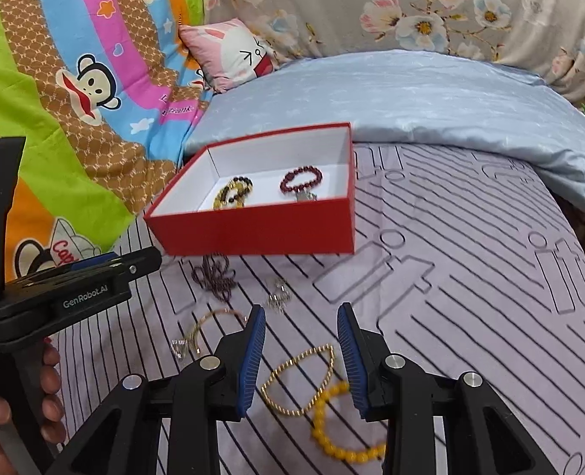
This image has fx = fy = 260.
Q1. Quick one: depth of point [85, 283]?
A1. About 9.6 cm

Q2. How far back from the lens is point [308, 290]?
A2. About 23.2 cm

Q3. I want to know how far point [270, 309] is from the camera.
A3. About 22.7 cm

Q4. Looking at this photo, what's the depth of point [183, 129]?
A4. About 54.7 cm

Q5. How much distance separates the camera from point [409, 341]?
A5. About 17.6 cm

Q6. Point [250, 188] or point [398, 247]: which one is farther away from the camera?
A6. Point [250, 188]

